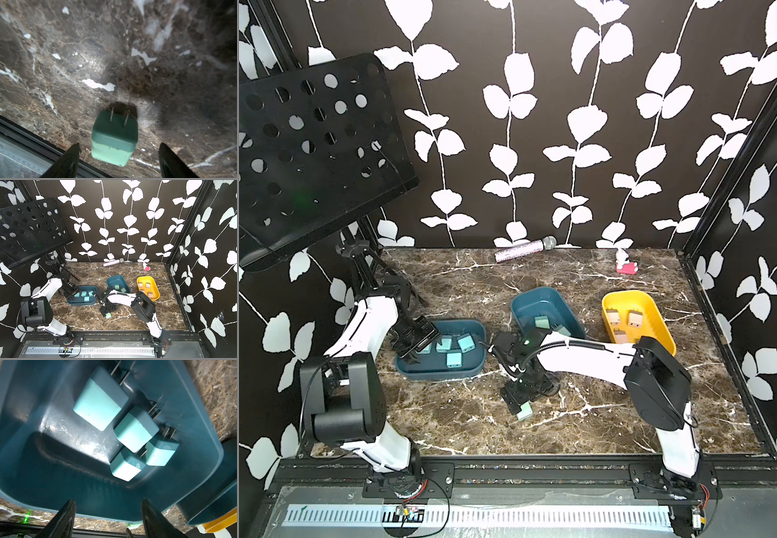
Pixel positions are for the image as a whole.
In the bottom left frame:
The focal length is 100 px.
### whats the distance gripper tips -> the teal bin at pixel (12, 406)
10.1 centimetres, roughly.

